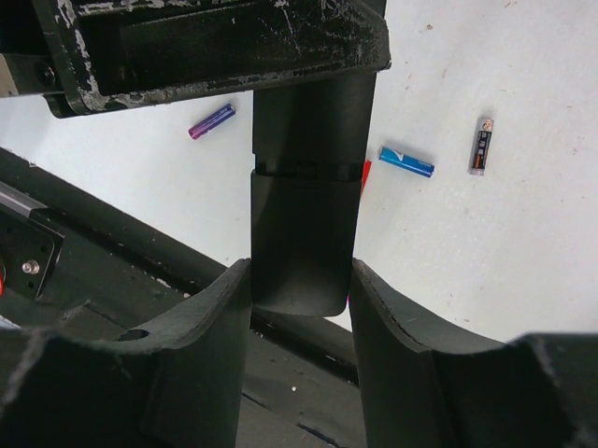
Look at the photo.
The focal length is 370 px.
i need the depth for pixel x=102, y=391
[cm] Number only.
4.6
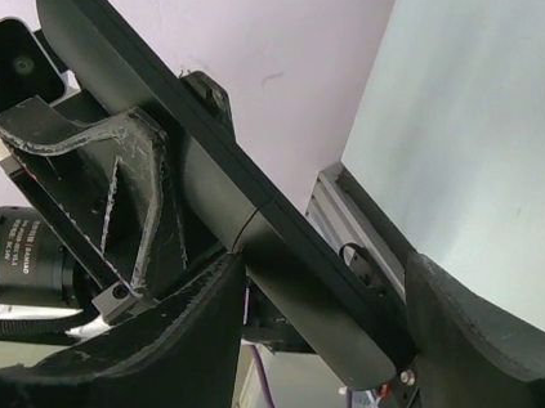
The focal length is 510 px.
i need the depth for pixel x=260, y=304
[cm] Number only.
45.9
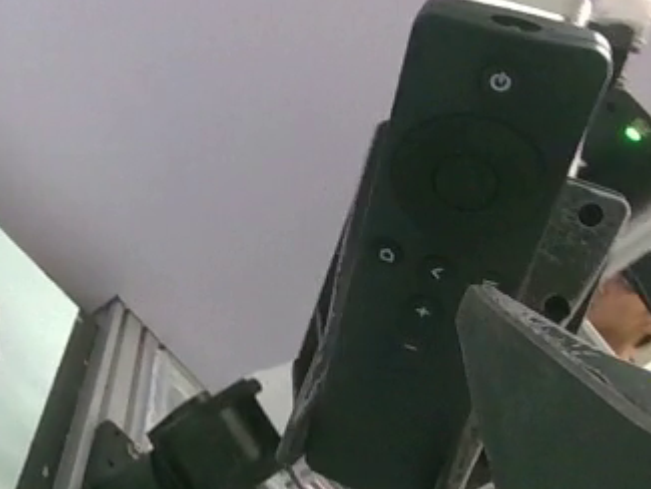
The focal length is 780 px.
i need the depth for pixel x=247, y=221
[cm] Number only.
83.1
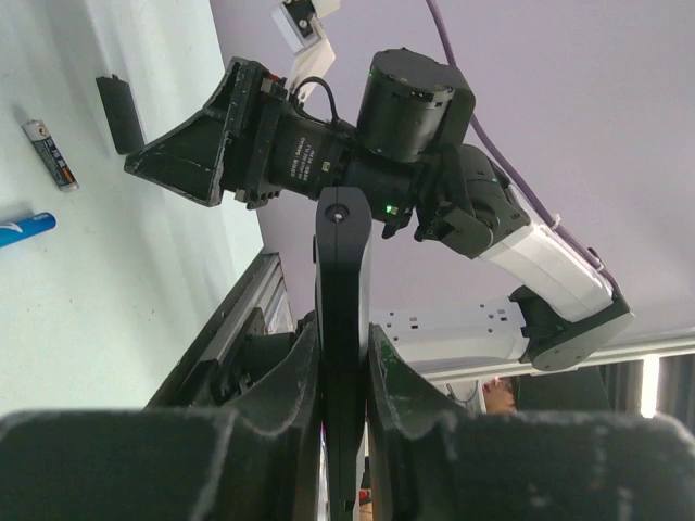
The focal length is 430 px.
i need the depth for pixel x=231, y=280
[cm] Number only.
54.4
